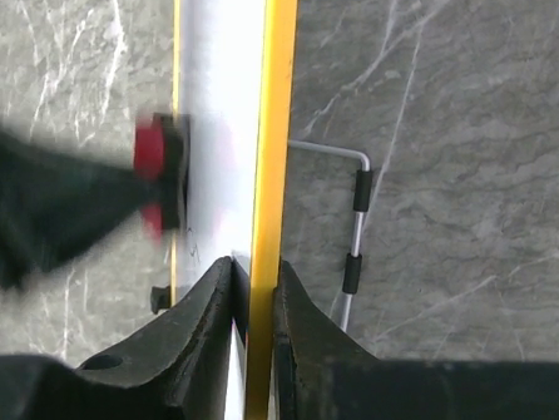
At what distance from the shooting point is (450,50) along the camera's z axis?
27.8 cm

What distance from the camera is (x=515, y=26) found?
0.259m

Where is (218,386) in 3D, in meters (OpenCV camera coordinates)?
(-0.013, 0.037, 0.104)

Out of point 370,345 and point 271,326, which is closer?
point 271,326

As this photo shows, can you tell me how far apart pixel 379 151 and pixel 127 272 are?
0.899 ft

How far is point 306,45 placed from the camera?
32.3 centimetres

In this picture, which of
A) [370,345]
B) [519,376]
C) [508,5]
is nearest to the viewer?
[519,376]

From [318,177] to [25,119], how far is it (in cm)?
34.3

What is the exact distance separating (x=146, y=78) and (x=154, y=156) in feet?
0.563

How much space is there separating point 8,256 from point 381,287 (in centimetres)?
22.1

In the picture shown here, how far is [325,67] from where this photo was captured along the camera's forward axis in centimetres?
31.9

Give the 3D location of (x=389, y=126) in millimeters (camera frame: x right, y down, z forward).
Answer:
(67, -52, 305)

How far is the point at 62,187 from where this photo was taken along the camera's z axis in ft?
0.771

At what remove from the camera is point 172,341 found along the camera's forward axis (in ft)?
0.274

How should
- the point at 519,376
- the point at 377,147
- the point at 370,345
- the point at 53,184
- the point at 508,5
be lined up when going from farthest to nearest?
1. the point at 370,345
2. the point at 377,147
3. the point at 508,5
4. the point at 53,184
5. the point at 519,376

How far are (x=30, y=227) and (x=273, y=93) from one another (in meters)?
0.170

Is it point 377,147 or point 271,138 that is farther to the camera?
point 377,147

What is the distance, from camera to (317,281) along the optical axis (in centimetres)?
35.3

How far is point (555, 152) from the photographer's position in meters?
0.260

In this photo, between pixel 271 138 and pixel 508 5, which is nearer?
pixel 271 138

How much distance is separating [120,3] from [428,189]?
0.954 ft

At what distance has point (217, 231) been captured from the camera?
17.1 centimetres

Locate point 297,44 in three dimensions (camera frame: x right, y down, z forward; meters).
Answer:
(0.012, -0.110, 0.326)
